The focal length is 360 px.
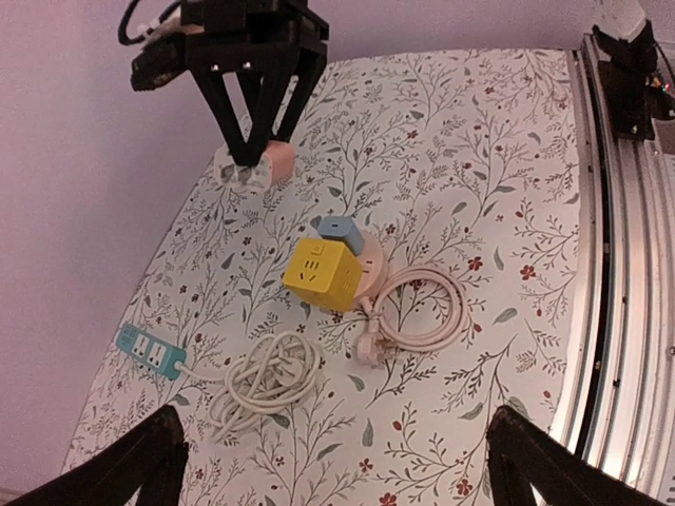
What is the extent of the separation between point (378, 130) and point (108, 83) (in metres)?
0.495

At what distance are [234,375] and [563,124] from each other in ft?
1.875

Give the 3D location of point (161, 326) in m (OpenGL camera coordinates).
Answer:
(-0.291, -0.133, -0.551)

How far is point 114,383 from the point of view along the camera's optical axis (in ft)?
1.740

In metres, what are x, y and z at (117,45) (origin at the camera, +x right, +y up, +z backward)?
(-0.398, 0.371, -0.507)

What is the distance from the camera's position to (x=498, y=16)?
577mm

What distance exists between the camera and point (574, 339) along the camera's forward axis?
0.304m

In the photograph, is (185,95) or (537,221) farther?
(185,95)

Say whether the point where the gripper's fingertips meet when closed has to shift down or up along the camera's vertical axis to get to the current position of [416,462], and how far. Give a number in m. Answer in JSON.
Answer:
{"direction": "down", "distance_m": 0.162}

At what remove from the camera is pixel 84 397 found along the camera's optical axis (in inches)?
21.14

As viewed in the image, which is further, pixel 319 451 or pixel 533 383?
pixel 319 451

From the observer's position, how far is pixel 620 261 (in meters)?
0.315

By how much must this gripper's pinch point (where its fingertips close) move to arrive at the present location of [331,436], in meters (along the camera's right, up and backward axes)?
(-0.003, -0.155, -0.264)

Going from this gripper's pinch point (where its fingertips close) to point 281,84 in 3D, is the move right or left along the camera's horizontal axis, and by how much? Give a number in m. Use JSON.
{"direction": "left", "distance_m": 0.030}

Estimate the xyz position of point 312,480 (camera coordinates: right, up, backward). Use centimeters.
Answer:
(-2.4, -25.4, -33.7)

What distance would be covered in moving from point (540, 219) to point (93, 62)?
740 millimetres

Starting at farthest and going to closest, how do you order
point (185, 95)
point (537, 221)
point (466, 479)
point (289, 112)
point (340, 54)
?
point (340, 54)
point (185, 95)
point (537, 221)
point (466, 479)
point (289, 112)

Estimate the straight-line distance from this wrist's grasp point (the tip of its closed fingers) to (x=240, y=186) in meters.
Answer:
0.171

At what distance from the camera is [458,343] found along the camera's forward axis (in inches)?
14.08

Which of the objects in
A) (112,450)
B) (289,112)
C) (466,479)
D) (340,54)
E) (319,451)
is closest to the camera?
(112,450)

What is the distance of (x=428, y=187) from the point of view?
0.479 metres

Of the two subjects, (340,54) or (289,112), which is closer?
(289,112)

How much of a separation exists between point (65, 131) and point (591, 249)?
2.559ft

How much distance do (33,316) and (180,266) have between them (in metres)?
0.291

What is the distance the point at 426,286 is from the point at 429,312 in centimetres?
3.3

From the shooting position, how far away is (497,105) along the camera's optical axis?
50.6 centimetres

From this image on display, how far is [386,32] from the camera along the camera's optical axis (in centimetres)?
72.3
